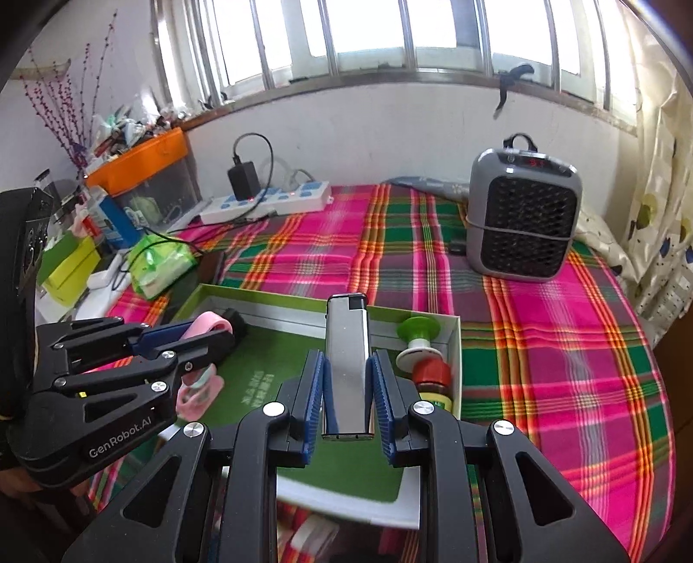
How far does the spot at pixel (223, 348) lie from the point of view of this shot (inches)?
roughly 5.6 inches
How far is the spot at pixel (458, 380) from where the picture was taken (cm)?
roughly 14.5 centimetres
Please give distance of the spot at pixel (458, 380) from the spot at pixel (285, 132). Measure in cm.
roughly 51.1 centimetres
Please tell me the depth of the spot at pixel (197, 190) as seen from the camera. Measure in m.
roughly 0.576 metres
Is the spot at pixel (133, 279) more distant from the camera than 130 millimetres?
yes
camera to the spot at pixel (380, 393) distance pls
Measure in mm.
roughly 88 millimetres
